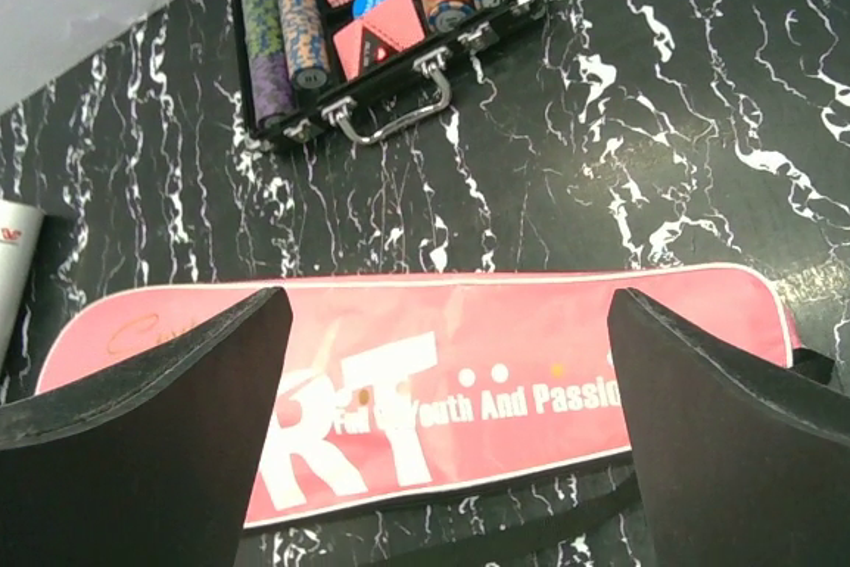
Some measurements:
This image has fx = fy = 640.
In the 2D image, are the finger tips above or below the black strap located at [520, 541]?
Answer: above
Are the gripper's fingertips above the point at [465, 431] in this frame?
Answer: yes
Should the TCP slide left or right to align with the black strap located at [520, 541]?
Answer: right
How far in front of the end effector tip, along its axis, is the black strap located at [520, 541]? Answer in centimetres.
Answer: 3.0
